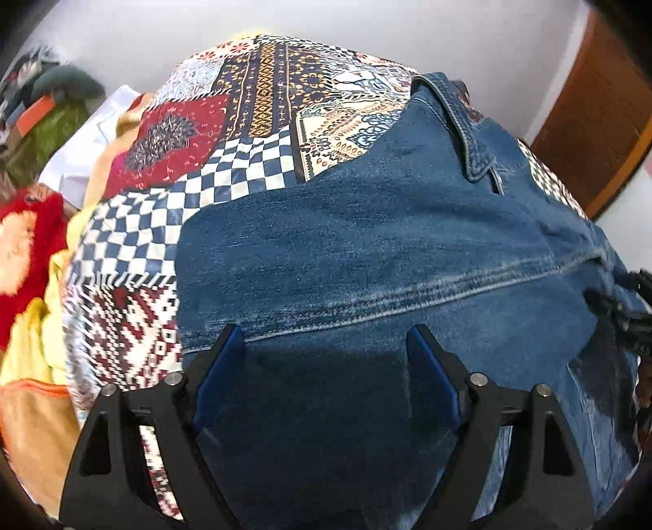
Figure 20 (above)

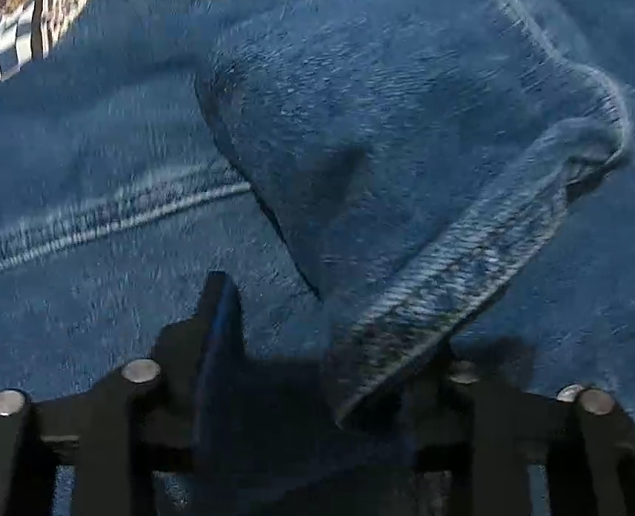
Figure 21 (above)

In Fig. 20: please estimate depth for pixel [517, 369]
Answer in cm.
Its depth is about 10.4 cm.
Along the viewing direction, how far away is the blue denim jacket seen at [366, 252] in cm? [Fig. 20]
12.2 cm or so.
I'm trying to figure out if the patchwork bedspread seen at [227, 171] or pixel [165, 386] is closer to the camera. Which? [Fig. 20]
Looks like pixel [165, 386].
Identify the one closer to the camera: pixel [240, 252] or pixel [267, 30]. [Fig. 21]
That would be pixel [267, 30].
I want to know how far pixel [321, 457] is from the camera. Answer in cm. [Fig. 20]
8.8 cm, roughly.
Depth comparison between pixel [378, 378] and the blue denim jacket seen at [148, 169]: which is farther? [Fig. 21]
The blue denim jacket seen at [148, 169] is further.
